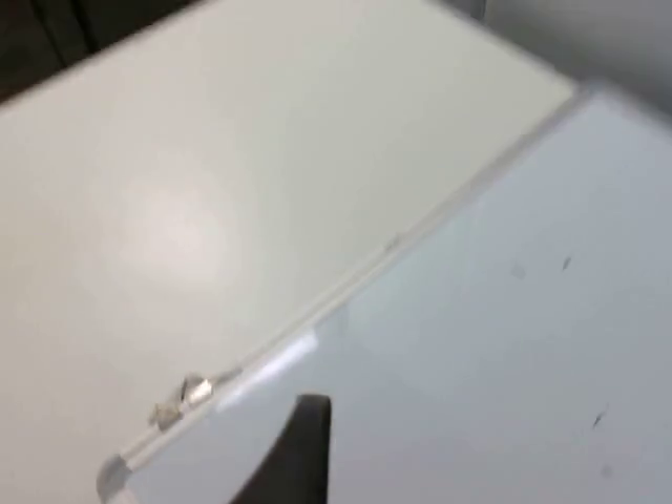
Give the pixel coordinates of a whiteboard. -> x=503, y=345
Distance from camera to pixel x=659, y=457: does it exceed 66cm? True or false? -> False
